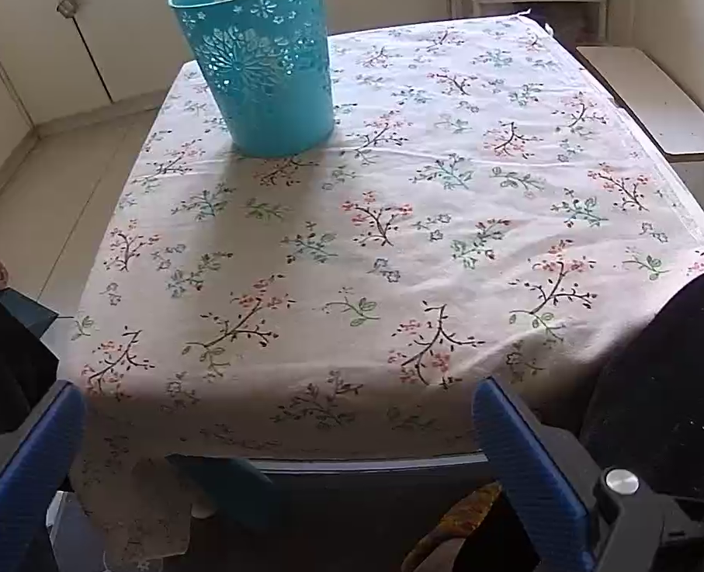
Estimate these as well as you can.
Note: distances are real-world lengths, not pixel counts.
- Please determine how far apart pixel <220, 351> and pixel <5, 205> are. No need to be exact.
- Roughly 142 centimeters
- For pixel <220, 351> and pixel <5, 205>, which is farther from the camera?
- Pixel <5, 205>
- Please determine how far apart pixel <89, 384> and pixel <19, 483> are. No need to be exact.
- Roughly 24 centimeters
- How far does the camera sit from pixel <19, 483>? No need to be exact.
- Roughly 7 centimeters
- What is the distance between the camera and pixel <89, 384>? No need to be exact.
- Roughly 28 centimeters
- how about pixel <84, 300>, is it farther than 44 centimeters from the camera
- No
